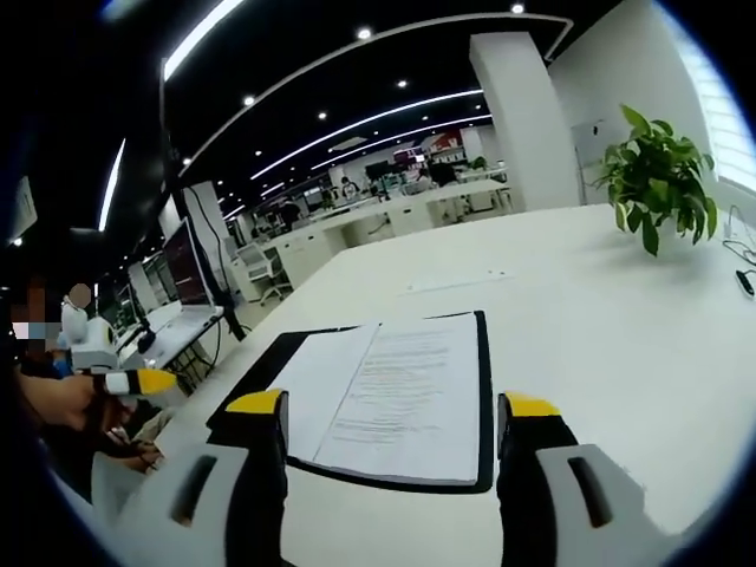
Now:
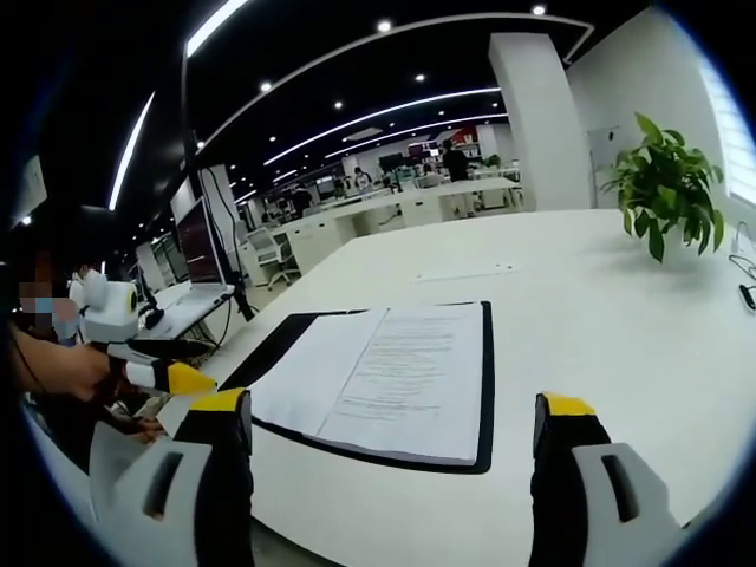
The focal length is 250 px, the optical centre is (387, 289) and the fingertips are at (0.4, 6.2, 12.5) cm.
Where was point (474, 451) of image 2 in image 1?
[474, 471]
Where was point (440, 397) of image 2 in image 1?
[437, 416]
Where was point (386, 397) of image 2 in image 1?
[383, 419]
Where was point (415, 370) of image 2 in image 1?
[410, 388]
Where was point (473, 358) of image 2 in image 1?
[469, 372]
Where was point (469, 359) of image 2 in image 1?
[465, 374]
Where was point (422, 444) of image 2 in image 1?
[420, 466]
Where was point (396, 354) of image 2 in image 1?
[390, 373]
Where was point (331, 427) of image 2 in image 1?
[326, 452]
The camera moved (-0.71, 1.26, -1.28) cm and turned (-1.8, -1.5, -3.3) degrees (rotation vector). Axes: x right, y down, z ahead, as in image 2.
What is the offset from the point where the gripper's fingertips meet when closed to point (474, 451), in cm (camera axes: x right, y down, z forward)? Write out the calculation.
In image 1: (474, 471)
Lens distortion: too large to triangulate
Estimated depth: about 19.5 cm
Right of the camera: about 8.4 cm
Down from the camera: about 15.8 cm
From the fingertips = (right, down, depth) - fingertips = (8.4, 15.8, 19.5) - (0.4, 6.2, 12.5) = (8.0, 9.6, 7.0) cm
Would the fingertips close on that exact spot? no
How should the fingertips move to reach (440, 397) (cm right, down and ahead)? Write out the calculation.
In image 1: (437, 416)
Lens distortion: too large to triangulate
Estimated depth: about 27.2 cm
Right of the camera: about 6.2 cm
Down from the camera: about 12.8 cm
From the fingertips = (right, down, depth) - fingertips = (6.2, 12.8, 27.2) - (0.4, 6.2, 12.5) = (5.8, 6.6, 14.7) cm
Would the fingertips close on that exact spot? no
